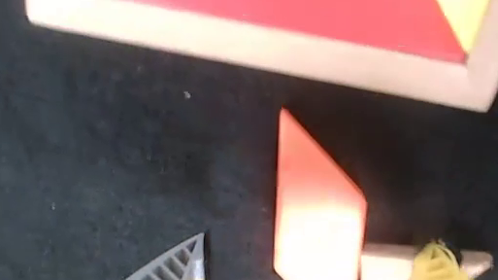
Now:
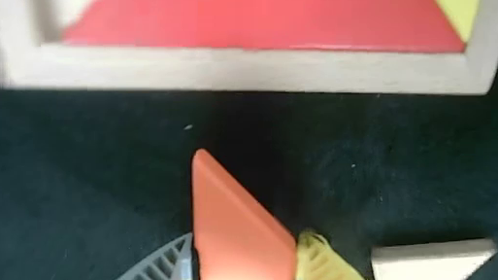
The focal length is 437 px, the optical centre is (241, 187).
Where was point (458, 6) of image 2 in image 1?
[463, 15]
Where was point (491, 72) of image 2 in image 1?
[493, 89]
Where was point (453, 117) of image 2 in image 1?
[447, 130]
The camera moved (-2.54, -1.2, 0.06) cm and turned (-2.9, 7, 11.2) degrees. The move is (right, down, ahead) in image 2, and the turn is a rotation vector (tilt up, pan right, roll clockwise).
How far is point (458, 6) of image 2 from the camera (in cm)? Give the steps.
Match in image 1: (463, 15)
Lens distortion: small
With the camera's turn undone = (463, 15) rotated by (2.9, -7, -11.2) degrees = (366, -36)
Parallax in x = 366 - 458 = -92 px
Pixels from centre = 366 - 241 = 125 px
Depth = (focal length * move right - pixels from centre * move ahead) / parallax = (437 * (-2.54) - 125 * 0.06) / (-92) = (-1109.98 - 7.5) / (-92) = -1117.48 / (-92) = 12.1 cm
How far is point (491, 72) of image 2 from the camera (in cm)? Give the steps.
Match in image 1: (493, 89)
Lens distortion: small
With the camera's turn undone = (493, 89) rotated by (2.9, -7, -11.2) degrees = (405, 32)
Parallax in x = 405 - 491 = -86 px
Pixels from centre = 405 - 241 = 164 px
Depth = (focal length * move right - pixels from centre * move ahead) / parallax = (437 * (-2.54) - 164 * 0.06) / (-86) = (-1109.98 - 9.84) / (-86) = -1119.82 / (-86) = 13.0 cm
